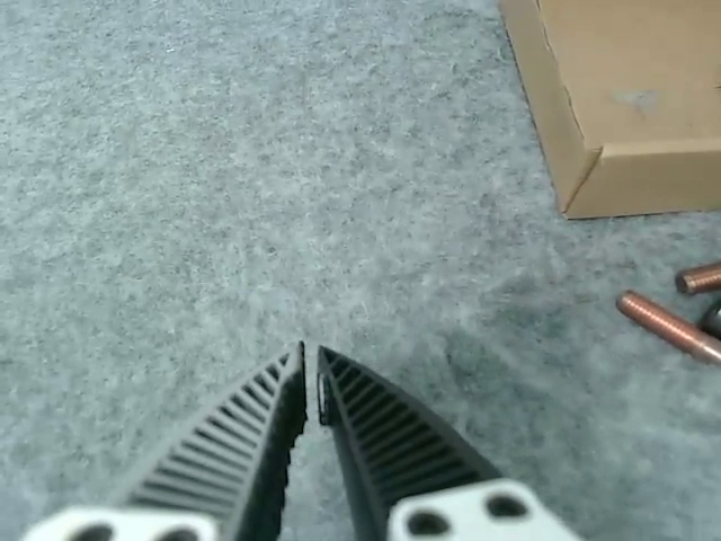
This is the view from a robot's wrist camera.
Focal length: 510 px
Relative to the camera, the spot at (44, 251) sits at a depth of 20.1cm.
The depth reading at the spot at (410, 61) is 23.2cm.
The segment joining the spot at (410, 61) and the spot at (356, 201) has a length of 8.1cm.
